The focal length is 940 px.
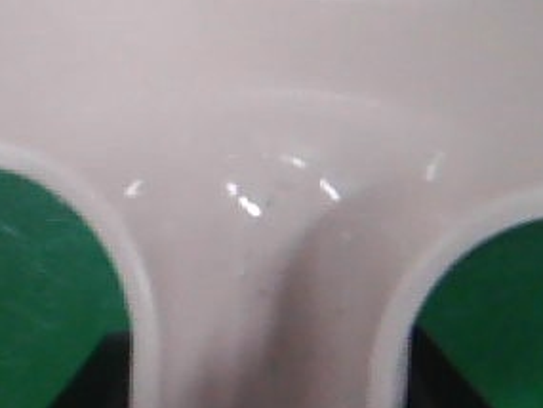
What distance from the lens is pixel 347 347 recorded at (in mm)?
107

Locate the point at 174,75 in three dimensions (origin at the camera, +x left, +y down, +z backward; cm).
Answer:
(1.2, -1.6, -11.9)

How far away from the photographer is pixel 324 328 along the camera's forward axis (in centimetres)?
11.0

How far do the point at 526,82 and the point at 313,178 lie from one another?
28mm

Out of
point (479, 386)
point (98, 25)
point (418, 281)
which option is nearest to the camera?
point (418, 281)

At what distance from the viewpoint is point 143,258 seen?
0.105m

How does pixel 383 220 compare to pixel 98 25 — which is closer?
pixel 383 220

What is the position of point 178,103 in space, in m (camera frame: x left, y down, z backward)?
(0.012, -0.012, -0.116)

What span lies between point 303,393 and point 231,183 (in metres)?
0.026

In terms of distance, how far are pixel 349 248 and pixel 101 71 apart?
0.127 ft

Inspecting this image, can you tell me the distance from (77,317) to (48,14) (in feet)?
0.314

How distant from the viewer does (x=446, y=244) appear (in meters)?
0.101

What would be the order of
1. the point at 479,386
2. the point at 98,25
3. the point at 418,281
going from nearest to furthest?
the point at 418,281 → the point at 98,25 → the point at 479,386

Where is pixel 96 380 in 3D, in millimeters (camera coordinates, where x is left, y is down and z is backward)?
(19, 19, -101)

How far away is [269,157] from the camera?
0.370 ft

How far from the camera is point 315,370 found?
0.359ft

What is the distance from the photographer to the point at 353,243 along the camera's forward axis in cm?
10.6

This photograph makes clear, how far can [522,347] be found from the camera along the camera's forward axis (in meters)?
0.195

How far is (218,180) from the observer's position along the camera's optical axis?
0.365ft

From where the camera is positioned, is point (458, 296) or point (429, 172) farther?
point (458, 296)

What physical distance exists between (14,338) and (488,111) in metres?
0.136

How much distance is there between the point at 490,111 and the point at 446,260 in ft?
0.069

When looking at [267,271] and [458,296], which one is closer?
[267,271]
